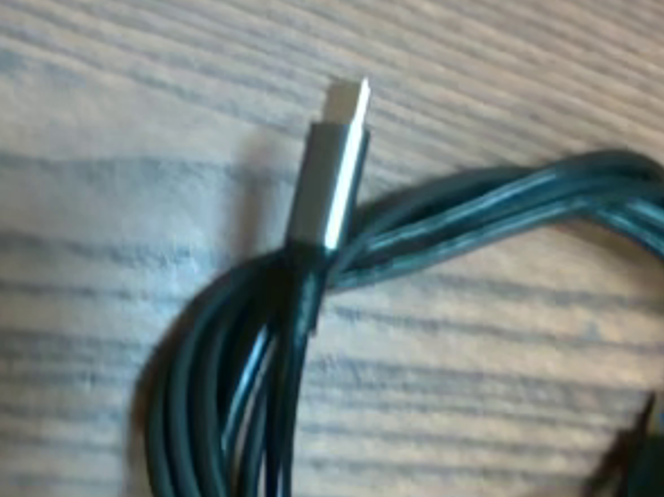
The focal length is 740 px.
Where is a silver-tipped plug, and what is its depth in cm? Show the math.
Location: (335, 154)
Endpoints: (313, 244), (351, 83)
Apparent size = √((351 − 313)² + (244 − 83)²) = 165 px
Actual size ≈ 2.9 cm
Depth = focal length × actual size ÷ apparent size = 740 × 2.9 ÷ 165 = 13.0 cm
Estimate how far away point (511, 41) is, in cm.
17.0
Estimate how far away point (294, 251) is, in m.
0.127
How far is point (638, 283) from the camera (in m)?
0.177
